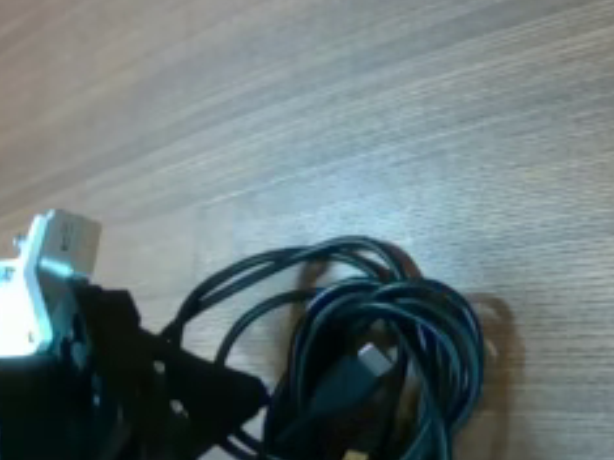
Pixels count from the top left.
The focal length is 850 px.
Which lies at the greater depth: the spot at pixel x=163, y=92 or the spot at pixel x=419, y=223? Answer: The spot at pixel x=163, y=92
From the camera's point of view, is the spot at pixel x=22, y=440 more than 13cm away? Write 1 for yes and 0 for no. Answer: 1
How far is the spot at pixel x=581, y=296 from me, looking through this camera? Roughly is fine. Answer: 32cm
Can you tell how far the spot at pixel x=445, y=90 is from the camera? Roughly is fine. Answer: 40cm
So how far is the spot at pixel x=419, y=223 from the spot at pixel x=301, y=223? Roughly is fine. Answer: 8cm
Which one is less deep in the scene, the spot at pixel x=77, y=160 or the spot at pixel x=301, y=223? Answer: The spot at pixel x=301, y=223
